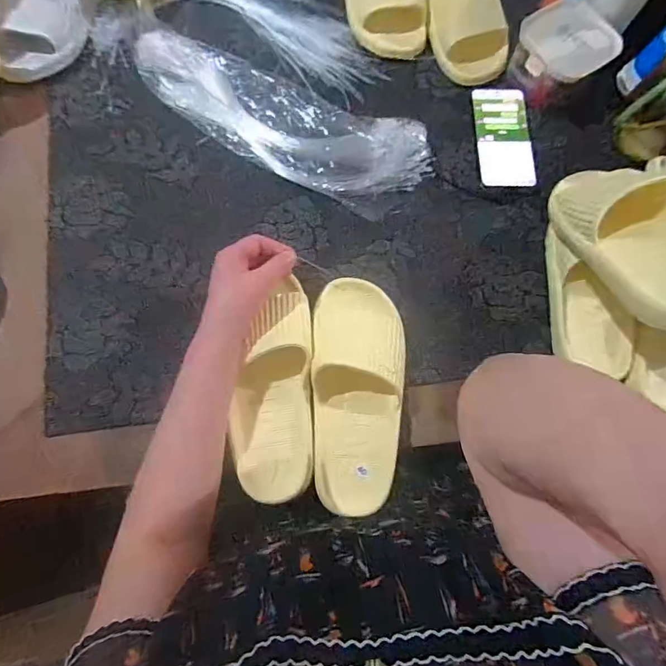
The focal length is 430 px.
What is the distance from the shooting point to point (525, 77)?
635 mm

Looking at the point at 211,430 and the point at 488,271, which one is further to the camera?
the point at 488,271

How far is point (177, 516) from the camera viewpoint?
1.214 feet

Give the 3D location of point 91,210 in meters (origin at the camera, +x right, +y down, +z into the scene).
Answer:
(-0.306, -0.153, 0.543)

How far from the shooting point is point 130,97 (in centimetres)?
59.8

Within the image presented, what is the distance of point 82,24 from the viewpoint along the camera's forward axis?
601mm

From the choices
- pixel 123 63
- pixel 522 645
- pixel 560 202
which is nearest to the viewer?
pixel 522 645

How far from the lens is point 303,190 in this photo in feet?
1.882

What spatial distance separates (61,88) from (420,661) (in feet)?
2.492

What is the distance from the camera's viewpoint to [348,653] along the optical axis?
0.776 ft

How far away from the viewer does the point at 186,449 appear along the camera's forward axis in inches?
15.65

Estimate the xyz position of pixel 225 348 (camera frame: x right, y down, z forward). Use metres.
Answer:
(-0.110, 0.017, 0.433)

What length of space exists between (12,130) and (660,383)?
0.863 m

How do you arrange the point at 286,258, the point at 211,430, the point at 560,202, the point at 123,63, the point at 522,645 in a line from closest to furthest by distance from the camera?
the point at 522,645
the point at 211,430
the point at 286,258
the point at 560,202
the point at 123,63

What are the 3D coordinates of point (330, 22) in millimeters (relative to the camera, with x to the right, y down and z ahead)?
(-6, -449, 664)

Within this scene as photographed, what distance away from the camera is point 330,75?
63.8 centimetres

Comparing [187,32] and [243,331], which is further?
[187,32]

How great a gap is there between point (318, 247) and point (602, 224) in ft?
1.014

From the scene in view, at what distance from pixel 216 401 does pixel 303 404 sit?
0.094 m

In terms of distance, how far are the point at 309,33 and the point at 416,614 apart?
731 millimetres

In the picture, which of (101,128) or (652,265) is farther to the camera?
(101,128)

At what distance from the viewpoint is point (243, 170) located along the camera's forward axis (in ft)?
1.877

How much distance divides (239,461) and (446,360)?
264 millimetres
